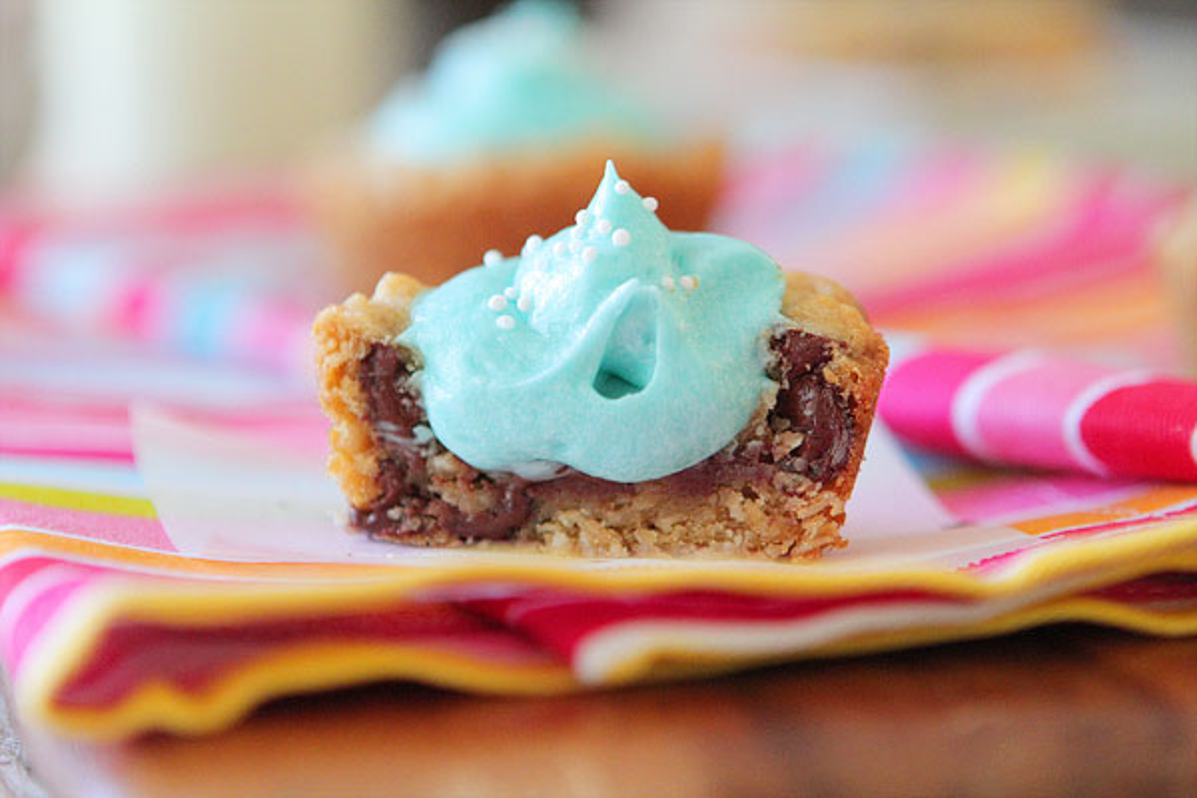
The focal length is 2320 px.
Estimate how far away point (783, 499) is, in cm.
24.8
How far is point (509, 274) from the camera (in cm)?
25.8
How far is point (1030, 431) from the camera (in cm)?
27.5
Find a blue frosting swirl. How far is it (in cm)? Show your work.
Position in the image: (599, 346)
Opposite edges: (419, 382), (779, 306)
Size in pixels = sqrt((779 - 419)^2 + (382 - 306)^2) = 368 px
Real size ≈ 3.9 cm
Distance = focal length * real size / size in pixels = 2320 * 3.9 / 368 = 24.6 cm
